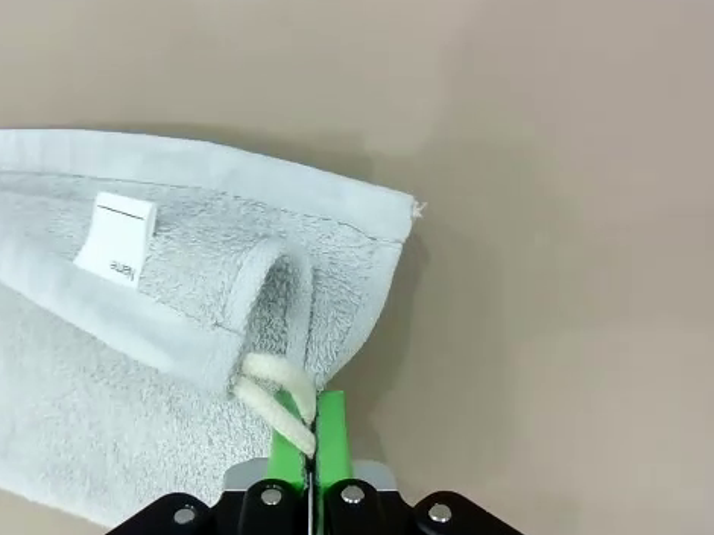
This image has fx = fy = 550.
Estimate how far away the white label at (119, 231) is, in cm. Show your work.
Actual span ≈ 2.8 cm
Edge pixels: (104, 277), (131, 198)
Span in the image = sqrt((131 - 104)^2 + (277 - 198)^2) = 83 px
Depth = focal length * actual span / span in the image = 550 * 2.8 / 83 = 18.6 cm
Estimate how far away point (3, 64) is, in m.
0.198
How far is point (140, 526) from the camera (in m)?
0.094
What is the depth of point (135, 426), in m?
0.200
